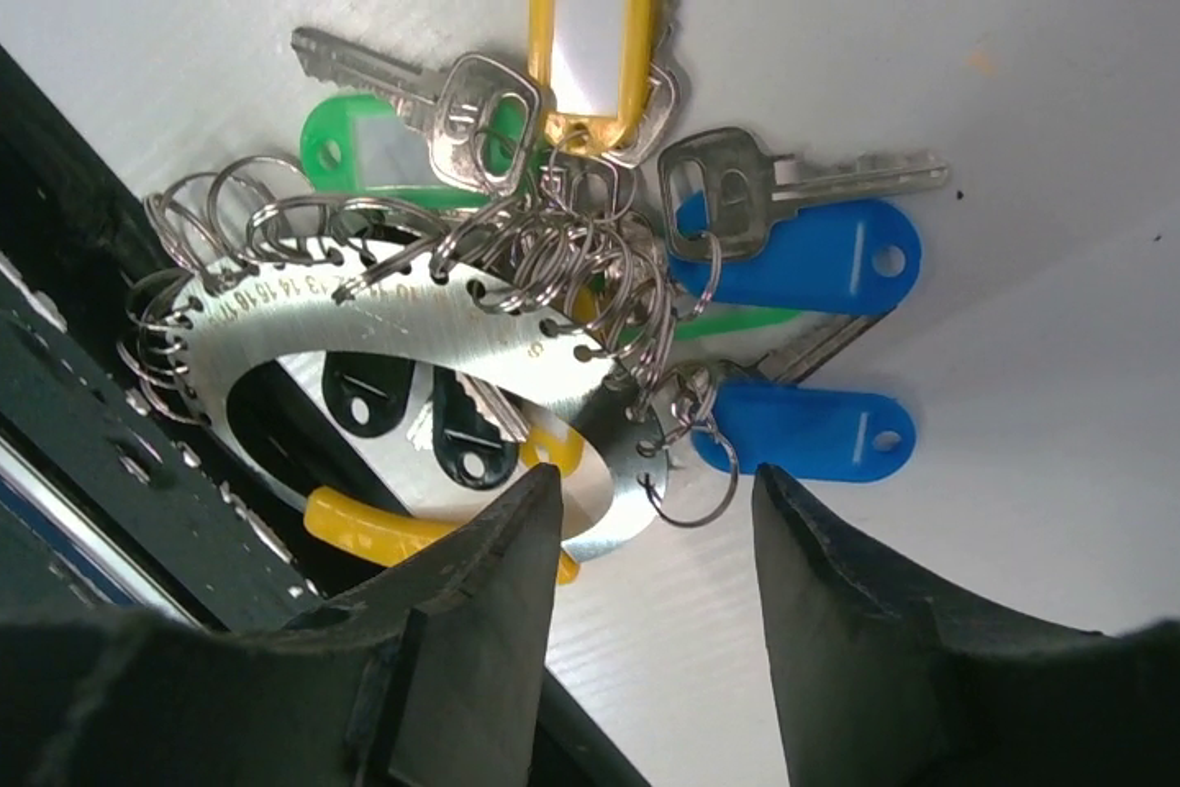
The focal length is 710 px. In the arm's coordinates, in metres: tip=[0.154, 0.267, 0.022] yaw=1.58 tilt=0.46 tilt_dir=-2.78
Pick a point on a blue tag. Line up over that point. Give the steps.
Blue tag: at (838, 435)
Going straight down, the gripper lands at: (658, 462)
Error right in the image ≈ 0.037 m
Error up in the image ≈ 0.007 m
Image right, in the arm's axes = (cos(yaw), sin(yaw)) = (cos(1.58), sin(1.58)) = (-0.009, 1.000)
Image up, in the arm's axes = (-sin(yaw), cos(yaw)) = (-1.000, -0.009)
Move = error right × image right + error up × image up = 0.037 × (-0.009, 1.000) + 0.007 × (-1.000, -0.009) = (-0.007, 0.037) m
New position = tip + move = (0.154, 0.267) + (-0.007, 0.037) = (0.147, 0.304) m
Distance to move = √((-0.007)² + 0.037²) = 0.038 m
Lined up before the move (within 0.02 m)? 0.038 ≥ 0.02, so no
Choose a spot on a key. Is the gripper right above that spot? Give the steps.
Key: at (761, 187)
Going straight down, the gripper lands at: (658, 462)
Error right in the image ≈ 0.018 m
Error up in the image ≈ 0.058 m
Image right, in the arm's axes = (cos(yaw), sin(yaw)) = (cos(1.58), sin(1.58)) = (-0.009, 1.000)
Image up, in the arm's axes = (-sin(yaw), cos(yaw)) = (-1.000, -0.009)
Move = error right × image right + error up × image up = 0.018 × (-0.009, 1.000) + 0.058 × (-1.000, -0.009) = (-0.058, 0.017) m
New position = tip + move = (0.154, 0.267) + (-0.058, 0.017) = (0.096, 0.284) m
Distance to move = √((-0.058)² + 0.017²) = 0.060 m
Lined up (within 0.02 m)? 0.060 ≥ 0.02, so no
